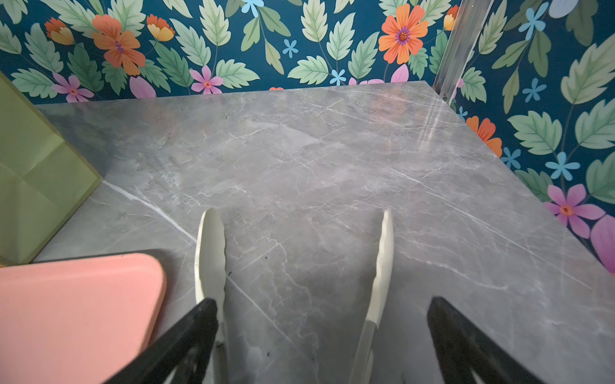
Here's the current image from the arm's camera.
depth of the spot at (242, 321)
About 16.2 cm

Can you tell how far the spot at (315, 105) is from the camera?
About 37.1 cm

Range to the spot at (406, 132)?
About 31.9 cm

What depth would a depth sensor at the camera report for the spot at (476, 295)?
About 17.2 cm

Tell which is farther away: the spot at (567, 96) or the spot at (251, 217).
The spot at (567, 96)

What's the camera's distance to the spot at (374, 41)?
About 39.3 cm

